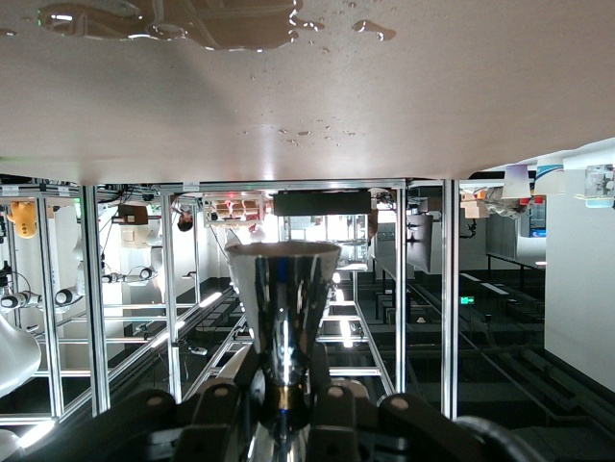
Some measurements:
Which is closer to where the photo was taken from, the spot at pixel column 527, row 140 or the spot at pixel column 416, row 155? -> Between the spot at pixel column 527, row 140 and the spot at pixel column 416, row 155, the lens is nearest to the spot at pixel column 527, row 140.
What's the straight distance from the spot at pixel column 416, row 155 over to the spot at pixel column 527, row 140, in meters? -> distance from the spot at pixel column 416, row 155 to the spot at pixel column 527, row 140 is roughly 0.191 meters
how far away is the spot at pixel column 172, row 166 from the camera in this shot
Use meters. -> The distance between the lens and the spot at pixel column 172, row 166 is 0.779 meters.
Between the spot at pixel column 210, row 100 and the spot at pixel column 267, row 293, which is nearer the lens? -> From the camera's viewpoint, the closer of the spot at pixel column 267, row 293 and the spot at pixel column 210, row 100 is the spot at pixel column 267, row 293.
